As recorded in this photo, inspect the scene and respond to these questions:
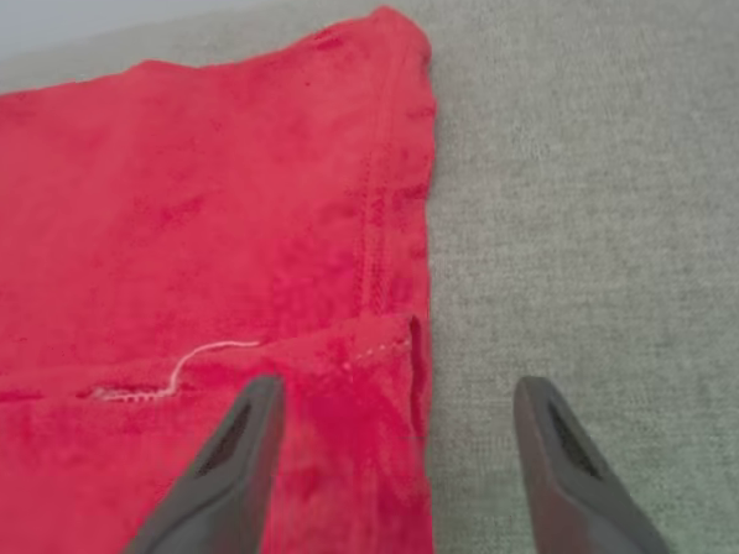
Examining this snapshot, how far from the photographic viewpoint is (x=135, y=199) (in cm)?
19.3

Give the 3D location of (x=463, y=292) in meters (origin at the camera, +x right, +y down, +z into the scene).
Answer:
(0.024, 0.004, 0.155)

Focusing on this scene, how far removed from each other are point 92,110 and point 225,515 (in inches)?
7.62

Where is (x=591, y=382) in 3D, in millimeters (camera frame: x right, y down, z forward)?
(49, 24, 134)

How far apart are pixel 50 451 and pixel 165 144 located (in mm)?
103

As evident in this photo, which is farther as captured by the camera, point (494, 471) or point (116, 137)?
point (116, 137)

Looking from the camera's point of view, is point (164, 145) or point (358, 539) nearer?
point (358, 539)

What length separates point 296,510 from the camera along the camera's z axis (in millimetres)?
124

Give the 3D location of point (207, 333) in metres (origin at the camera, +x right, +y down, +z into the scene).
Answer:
(-0.041, 0.014, 0.155)

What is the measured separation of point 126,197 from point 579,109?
0.142 meters

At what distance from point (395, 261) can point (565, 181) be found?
0.179 ft

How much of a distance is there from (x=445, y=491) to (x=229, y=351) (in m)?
0.058

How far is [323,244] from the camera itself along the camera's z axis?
0.530 feet

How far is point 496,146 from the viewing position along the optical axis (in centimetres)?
18.2

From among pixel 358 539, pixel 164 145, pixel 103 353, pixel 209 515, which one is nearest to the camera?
pixel 209 515

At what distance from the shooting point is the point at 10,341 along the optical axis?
0.171 metres

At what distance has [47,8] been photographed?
1.567 ft

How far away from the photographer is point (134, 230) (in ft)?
0.609

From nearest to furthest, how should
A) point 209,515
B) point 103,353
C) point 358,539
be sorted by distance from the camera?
1. point 209,515
2. point 358,539
3. point 103,353

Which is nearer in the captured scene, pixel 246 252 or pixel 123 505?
pixel 123 505

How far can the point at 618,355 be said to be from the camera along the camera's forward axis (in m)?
0.137

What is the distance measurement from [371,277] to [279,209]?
0.039 m

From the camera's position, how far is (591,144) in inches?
6.92
